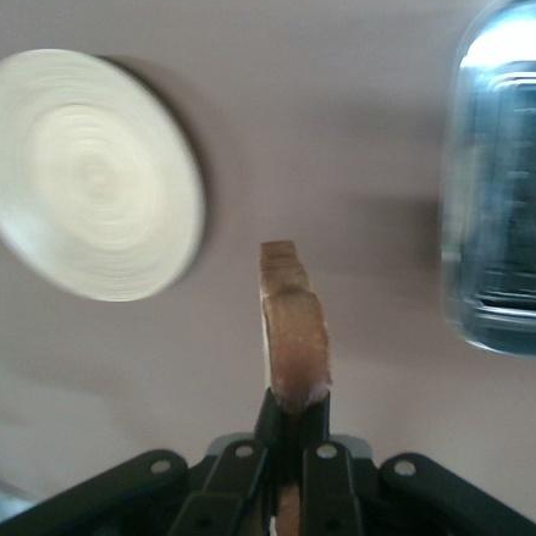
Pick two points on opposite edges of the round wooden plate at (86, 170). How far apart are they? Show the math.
Real size ≈ 30.6 cm
Edges: (6, 57), (161, 290)
Apparent size = √((161 - 6)² + (290 - 57)²) = 280 px
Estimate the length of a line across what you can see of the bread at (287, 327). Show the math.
Real size ≈ 2.0 cm
Edges: (263, 329), (326, 325)
Apparent size = √((326 - 263)² + (329 - 325)²) = 63 px
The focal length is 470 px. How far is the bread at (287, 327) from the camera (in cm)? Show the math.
Depth = focal length · real size / apparent size = 470 · 2.0 / 63 = 14.9 cm
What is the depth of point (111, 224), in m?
0.599
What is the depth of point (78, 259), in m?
0.617
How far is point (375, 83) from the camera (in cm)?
47.2
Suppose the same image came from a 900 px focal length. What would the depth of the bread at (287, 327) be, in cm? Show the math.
Depth = focal length · real size / apparent size = 900 · 2.0 / 63 = 28.6 cm
